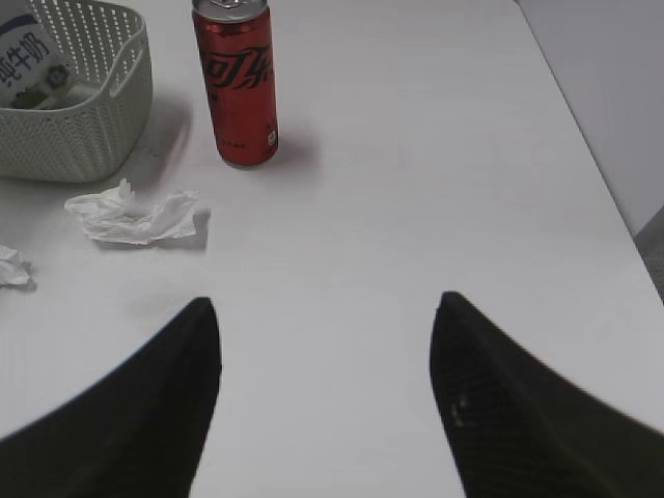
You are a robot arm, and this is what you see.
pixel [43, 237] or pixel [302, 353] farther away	Pixel [43, 237].
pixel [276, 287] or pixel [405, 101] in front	Pixel [276, 287].
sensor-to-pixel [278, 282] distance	40 cm.
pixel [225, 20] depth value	38 cm.
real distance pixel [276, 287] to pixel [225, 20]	21 cm.
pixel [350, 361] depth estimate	36 cm.
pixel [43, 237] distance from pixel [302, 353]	24 cm.
